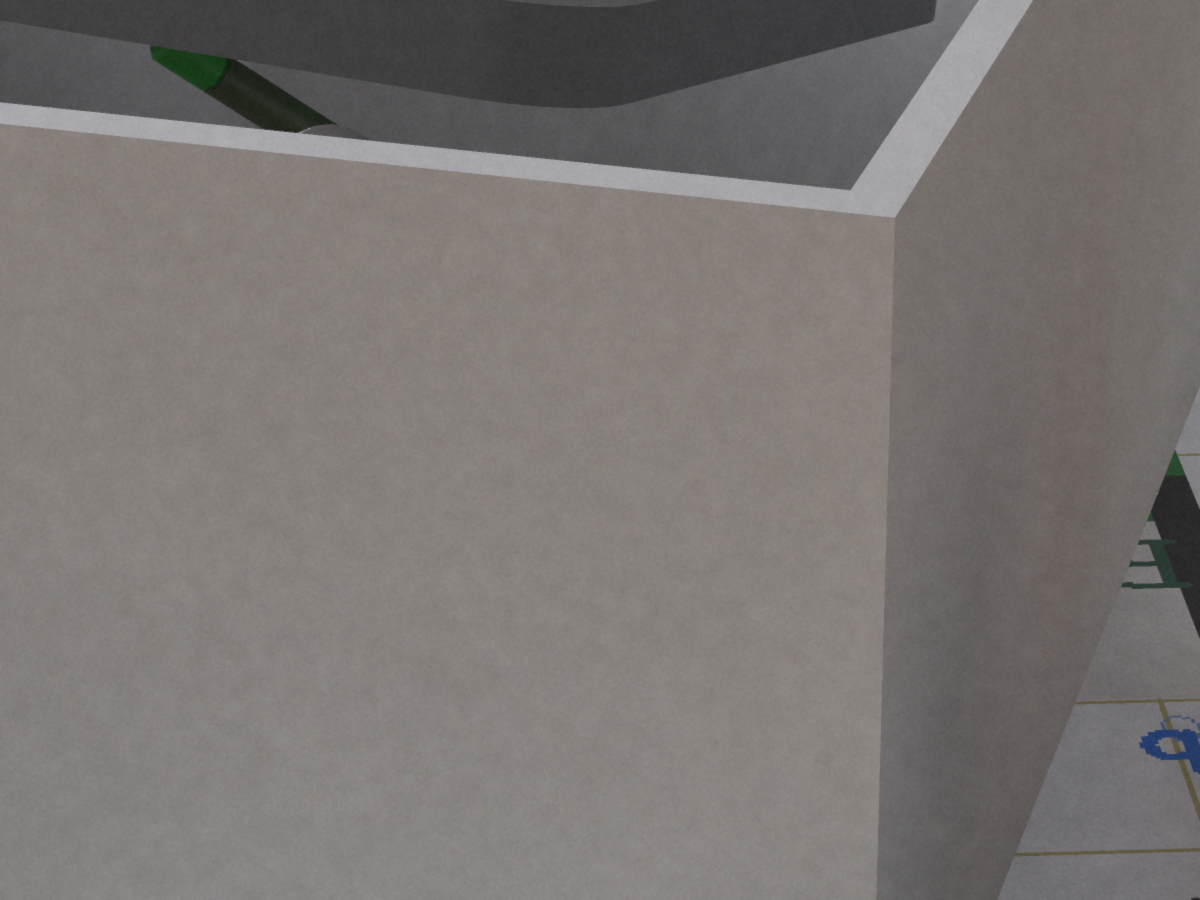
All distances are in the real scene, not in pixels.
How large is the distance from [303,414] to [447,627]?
0.128 ft

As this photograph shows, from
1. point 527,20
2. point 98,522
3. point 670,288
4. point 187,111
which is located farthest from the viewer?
point 187,111

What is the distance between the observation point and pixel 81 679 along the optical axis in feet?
1.912

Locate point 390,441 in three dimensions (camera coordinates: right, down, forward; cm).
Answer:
(-3.1, -0.1, 54.8)

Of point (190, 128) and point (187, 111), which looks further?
point (187, 111)

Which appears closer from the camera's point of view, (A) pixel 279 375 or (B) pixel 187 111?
(A) pixel 279 375

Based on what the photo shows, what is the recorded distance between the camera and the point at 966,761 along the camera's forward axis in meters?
0.618

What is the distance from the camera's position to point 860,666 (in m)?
0.540

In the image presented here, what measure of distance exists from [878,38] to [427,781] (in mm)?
372

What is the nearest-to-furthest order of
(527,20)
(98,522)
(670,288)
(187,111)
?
1. (670,288)
2. (98,522)
3. (527,20)
4. (187,111)

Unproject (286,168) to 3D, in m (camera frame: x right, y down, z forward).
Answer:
(-0.045, -0.040, 0.534)

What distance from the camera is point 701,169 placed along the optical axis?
0.927m

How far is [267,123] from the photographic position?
681 millimetres

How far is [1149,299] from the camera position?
766 millimetres

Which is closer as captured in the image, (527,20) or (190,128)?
(190,128)

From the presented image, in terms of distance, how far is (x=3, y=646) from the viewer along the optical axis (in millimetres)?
585

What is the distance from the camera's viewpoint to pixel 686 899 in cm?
56.6

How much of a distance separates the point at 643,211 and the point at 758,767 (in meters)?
0.088

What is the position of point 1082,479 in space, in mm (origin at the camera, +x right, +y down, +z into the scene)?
(92, 6, 706)

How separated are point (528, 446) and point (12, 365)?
8.2cm

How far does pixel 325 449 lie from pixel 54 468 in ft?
0.149

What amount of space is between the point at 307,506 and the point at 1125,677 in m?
0.240

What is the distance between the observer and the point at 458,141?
37.17 inches
